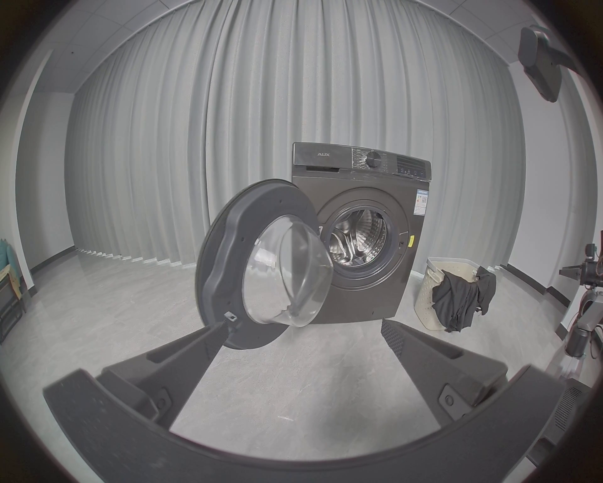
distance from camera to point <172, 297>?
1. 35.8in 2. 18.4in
1. 35.8in
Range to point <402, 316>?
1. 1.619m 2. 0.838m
2. 0.838m
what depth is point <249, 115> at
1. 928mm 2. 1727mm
1. 928mm
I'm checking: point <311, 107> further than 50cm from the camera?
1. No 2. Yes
2. Yes
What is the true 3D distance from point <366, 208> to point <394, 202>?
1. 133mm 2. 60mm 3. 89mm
1. 133mm
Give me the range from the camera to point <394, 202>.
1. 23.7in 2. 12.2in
1. 23.7in
